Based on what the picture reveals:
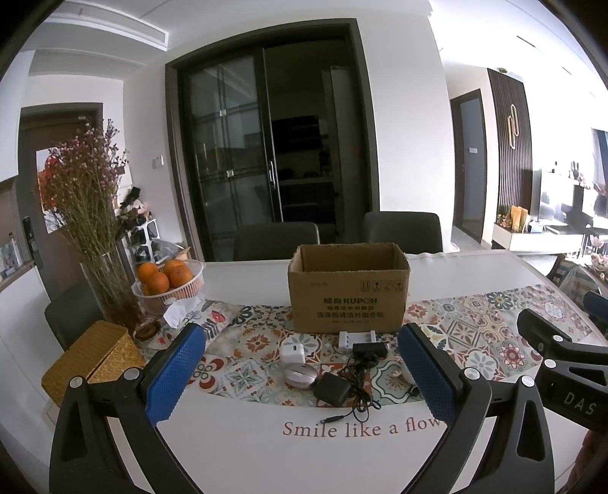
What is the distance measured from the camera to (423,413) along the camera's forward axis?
269mm

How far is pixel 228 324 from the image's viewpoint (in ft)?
1.792

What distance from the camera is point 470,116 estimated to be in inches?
90.37

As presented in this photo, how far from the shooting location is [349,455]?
23.4 cm

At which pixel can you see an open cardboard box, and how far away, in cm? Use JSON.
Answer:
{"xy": [348, 289], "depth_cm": 42.2}

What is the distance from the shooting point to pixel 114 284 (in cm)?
44.8

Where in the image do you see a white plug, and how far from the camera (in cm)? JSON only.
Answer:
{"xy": [293, 352], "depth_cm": 39.0}

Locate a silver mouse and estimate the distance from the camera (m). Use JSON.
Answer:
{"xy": [300, 376], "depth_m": 0.355}

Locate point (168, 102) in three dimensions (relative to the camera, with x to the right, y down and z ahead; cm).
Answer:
(-108.8, -127.1, 136.1)

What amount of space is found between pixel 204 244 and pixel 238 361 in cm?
173.1

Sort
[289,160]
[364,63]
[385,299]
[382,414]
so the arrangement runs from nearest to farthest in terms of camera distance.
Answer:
[382,414] → [385,299] → [364,63] → [289,160]

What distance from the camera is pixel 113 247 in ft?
1.456

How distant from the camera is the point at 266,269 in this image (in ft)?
2.677

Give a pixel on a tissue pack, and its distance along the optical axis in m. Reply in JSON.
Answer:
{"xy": [198, 315], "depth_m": 0.475}

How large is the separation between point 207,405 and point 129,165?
2229mm

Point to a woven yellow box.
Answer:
[91,357]

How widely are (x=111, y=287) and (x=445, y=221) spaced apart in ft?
6.346

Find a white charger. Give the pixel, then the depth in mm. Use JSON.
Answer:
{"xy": [356, 338], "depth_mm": 449}

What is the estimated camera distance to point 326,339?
0.468m

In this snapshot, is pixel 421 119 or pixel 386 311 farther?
pixel 421 119

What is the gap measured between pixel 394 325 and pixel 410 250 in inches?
23.59

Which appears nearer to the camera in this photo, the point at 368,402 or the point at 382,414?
the point at 382,414

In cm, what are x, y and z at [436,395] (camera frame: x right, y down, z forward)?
(5.0, 5.1, 6.6)
